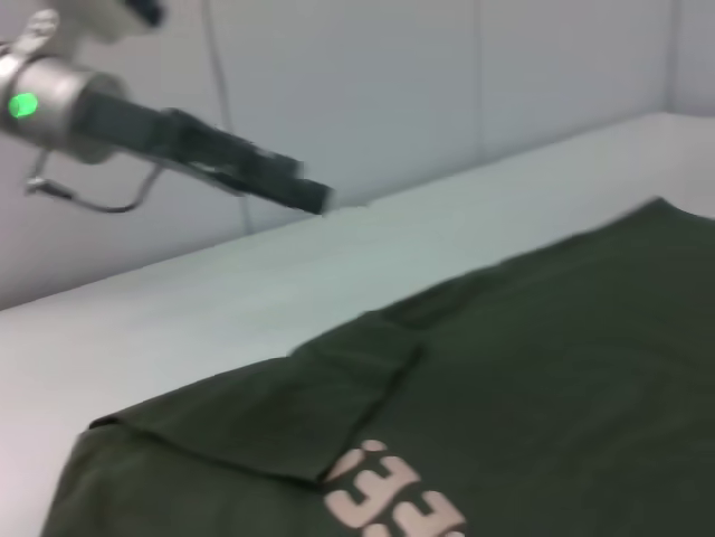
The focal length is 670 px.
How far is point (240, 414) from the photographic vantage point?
19.99 inches

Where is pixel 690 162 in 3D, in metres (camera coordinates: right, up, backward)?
(0.430, 0.142, -0.898)

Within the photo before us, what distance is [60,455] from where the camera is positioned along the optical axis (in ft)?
1.653

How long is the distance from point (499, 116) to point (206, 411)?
27.00 inches

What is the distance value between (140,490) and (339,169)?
0.567 meters

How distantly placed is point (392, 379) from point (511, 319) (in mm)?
130

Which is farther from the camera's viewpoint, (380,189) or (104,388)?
(380,189)

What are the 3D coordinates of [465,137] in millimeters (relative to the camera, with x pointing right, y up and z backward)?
(150, 198, -1002)

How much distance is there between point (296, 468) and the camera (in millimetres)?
445

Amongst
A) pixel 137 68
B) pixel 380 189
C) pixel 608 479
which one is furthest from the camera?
pixel 380 189

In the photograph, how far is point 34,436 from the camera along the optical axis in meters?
0.530

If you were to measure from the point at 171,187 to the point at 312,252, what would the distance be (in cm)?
19.3

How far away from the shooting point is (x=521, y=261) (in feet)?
2.277

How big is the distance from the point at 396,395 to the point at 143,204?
46.5 centimetres

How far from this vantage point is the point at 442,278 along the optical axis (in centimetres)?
68.6

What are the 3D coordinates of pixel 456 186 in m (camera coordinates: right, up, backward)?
(0.131, 0.120, -0.955)

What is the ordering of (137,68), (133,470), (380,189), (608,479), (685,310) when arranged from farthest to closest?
(380,189) → (137,68) → (685,310) → (133,470) → (608,479)

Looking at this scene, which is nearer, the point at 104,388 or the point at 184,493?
the point at 184,493

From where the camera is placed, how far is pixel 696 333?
0.525 metres

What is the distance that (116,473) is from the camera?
0.464m

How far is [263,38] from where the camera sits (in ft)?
2.686

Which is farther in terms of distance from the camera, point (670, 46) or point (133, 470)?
point (670, 46)

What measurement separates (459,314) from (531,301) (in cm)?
6.6
